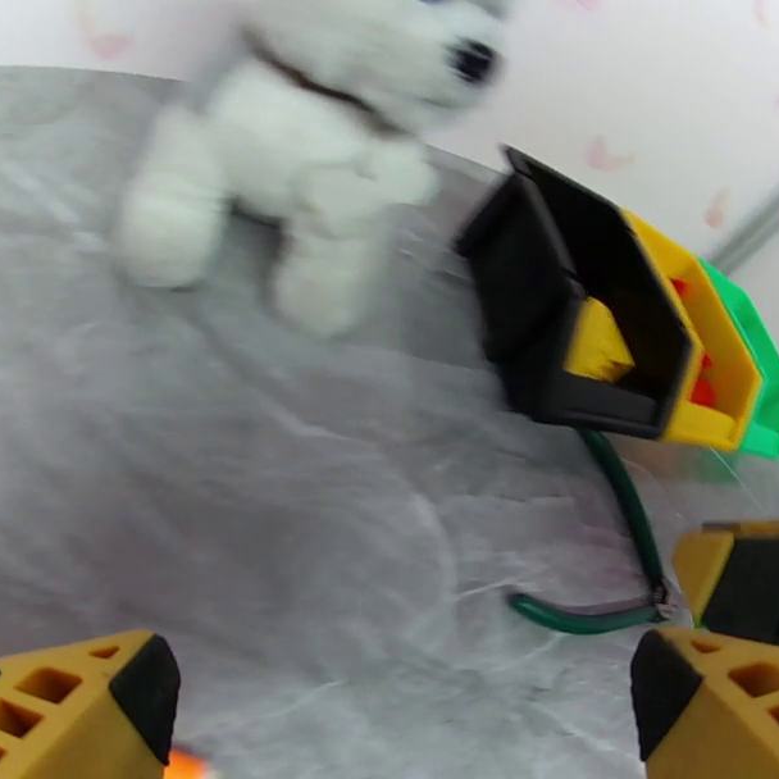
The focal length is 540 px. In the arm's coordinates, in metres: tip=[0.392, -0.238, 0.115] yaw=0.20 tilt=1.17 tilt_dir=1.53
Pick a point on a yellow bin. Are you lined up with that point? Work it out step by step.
Yellow bin: pixel (734, 374)
Going straight down, the gripper lands at: (266, 692)
Gap right in the picture ≈ 0.333 m
Gap up in the picture ≈ 0.230 m
Picture right, in the arm's axes = (cos(yaw), sin(yaw)) = (cos(0.20), sin(0.20)) = (0.980, 0.199)
Picture up, in the arm's axes = (-sin(yaw), cos(yaw)) = (-0.199, 0.980)
Move = gap right * picture right + gap up * picture up = 0.333 * (0.980, 0.199) + 0.230 * (-0.199, 0.980) = (0.281, 0.292) m
New position = tip + move = (0.392, -0.238) + (0.281, 0.292) = (0.673, 0.054) m
Distance to move = sqrt(0.281^2 + 0.292^2) = 0.405 m
Lined up (within 0.02 m)? 0.405 >= 0.02, so no
